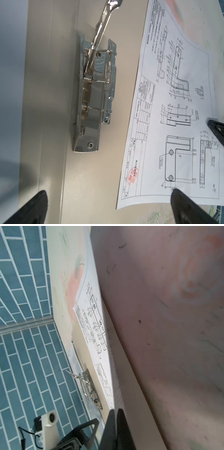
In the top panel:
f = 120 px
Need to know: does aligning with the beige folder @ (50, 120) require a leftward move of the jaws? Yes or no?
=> yes
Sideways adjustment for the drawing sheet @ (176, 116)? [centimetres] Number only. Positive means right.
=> +13.1
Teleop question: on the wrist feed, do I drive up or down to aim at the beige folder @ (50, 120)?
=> up
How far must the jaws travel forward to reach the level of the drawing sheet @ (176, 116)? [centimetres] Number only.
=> 15.3
